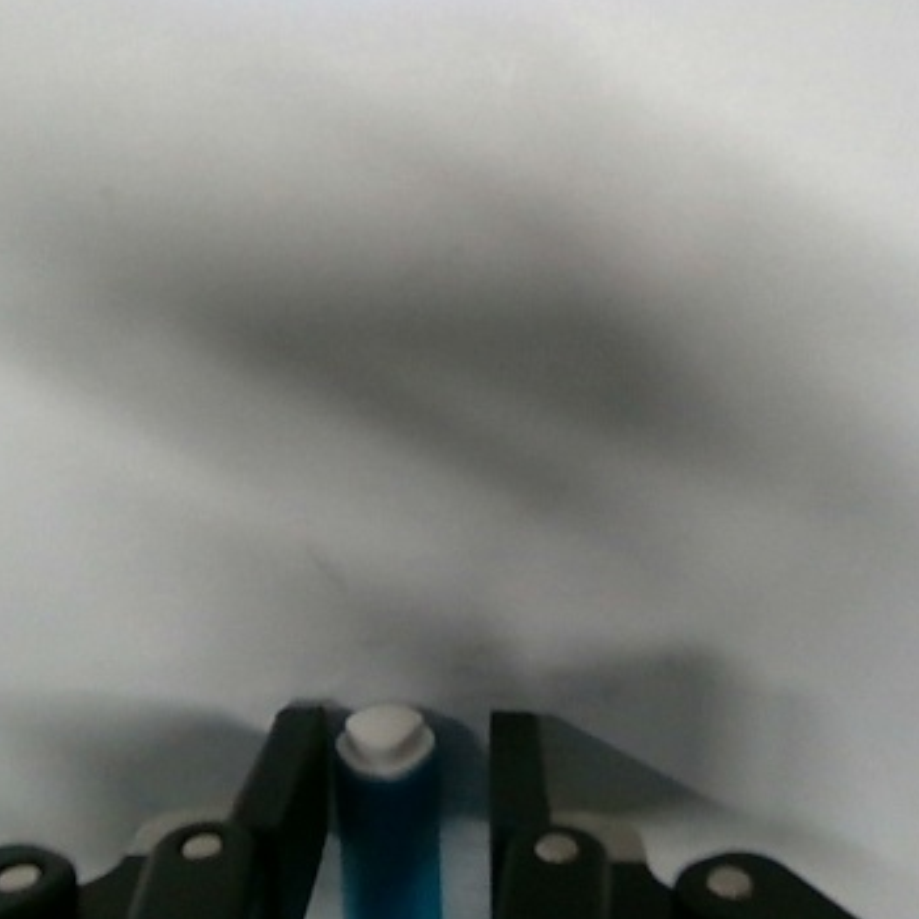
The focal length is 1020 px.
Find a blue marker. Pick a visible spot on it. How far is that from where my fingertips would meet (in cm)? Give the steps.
Where the fingertips would meet: at (413, 776), depth: about 16.4 cm
Blue marker: at (388, 875), depth: about 15.3 cm
Ahead = object depth - fingertip depth = 15.3 - 16.4 = -1.1 cm
Right of the fingertips: about -0.3 cm
Down from the fingertips: about 1.1 cm
Distance = sqrt(ahead^2 + right^2 + down^2) = sqrt((-1.1)^2 + (-0.3)^2 + 1.1^2) = 1.6 cm
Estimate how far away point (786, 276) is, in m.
0.14
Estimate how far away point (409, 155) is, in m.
0.14
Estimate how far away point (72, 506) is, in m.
0.15
